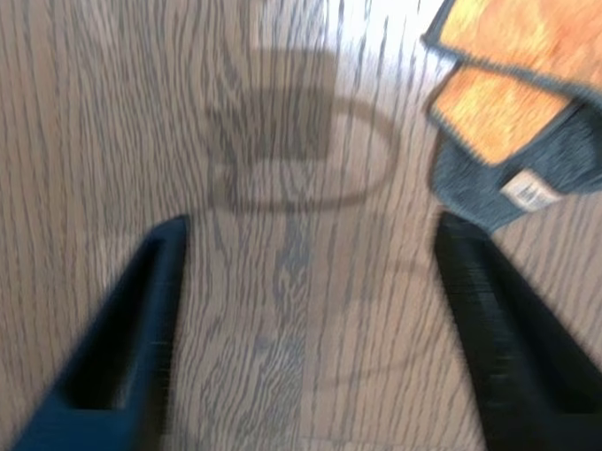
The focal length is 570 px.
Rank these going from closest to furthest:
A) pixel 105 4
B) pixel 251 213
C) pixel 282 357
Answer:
1. pixel 105 4
2. pixel 251 213
3. pixel 282 357

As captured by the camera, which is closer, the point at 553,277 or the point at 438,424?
the point at 553,277

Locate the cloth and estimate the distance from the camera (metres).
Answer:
(576, 17), 0.253 metres

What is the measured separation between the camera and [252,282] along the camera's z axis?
34.4 cm

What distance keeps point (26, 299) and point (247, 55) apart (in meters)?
0.207

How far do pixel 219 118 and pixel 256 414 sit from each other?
0.665 feet

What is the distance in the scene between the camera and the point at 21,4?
11.22 inches

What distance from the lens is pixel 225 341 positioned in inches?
14.18

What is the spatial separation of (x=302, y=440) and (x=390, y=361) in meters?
0.089

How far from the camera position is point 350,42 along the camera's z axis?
0.961 ft

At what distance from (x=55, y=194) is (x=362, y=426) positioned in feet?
0.823

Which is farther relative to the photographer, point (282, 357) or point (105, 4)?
point (282, 357)

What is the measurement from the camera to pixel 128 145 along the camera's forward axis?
0.312 meters

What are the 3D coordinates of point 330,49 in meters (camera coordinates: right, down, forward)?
(0.014, -0.090, 0.294)

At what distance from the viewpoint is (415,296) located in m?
0.348

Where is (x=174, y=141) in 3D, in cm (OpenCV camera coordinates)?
(-7.0, -4.6, 31.1)

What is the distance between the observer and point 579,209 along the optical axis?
0.328 m

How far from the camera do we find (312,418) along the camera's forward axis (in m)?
0.385
